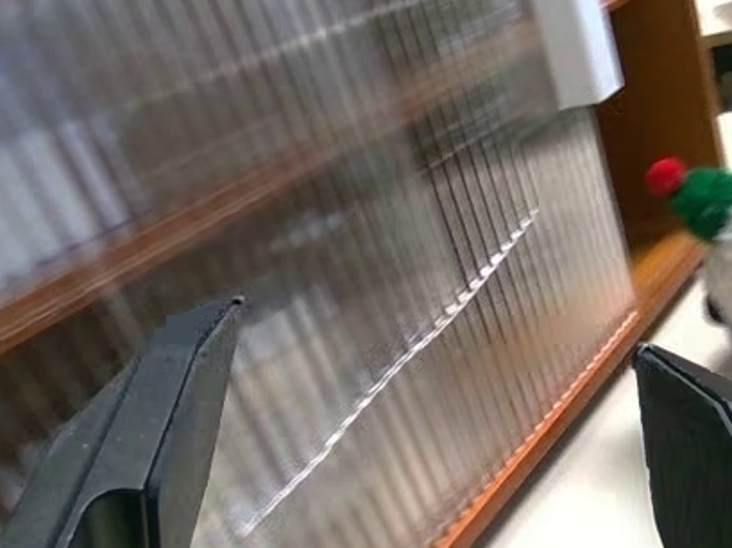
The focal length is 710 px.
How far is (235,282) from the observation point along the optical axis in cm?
20.0

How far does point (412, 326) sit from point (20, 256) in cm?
12.4

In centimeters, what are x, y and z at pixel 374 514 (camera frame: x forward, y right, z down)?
(23.2, 0.3, 8.0)

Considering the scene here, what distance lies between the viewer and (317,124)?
0.216 m

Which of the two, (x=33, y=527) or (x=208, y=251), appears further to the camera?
(x=208, y=251)

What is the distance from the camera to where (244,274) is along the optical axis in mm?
202

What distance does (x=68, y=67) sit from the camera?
17.2 centimetres

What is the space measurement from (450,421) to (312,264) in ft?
0.270

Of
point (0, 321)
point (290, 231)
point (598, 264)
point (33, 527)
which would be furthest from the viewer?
point (598, 264)

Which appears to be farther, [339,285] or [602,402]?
[602,402]

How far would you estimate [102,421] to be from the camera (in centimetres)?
7.5

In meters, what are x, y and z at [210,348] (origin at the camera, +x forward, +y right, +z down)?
(0.090, -0.020, 0.009)

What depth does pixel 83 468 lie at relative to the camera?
0.069 meters

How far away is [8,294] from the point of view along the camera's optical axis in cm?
16.4

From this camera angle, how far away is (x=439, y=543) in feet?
0.832

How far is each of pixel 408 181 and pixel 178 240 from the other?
0.083m

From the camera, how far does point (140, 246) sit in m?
0.184

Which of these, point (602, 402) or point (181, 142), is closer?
point (181, 142)

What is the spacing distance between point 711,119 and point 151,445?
38.9 centimetres

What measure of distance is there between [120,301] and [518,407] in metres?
0.164

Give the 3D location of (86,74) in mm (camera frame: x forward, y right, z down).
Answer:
(174, -68, -48)

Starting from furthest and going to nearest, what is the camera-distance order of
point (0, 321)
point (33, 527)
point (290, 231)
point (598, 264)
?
1. point (598, 264)
2. point (290, 231)
3. point (0, 321)
4. point (33, 527)

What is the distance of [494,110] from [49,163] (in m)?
0.158
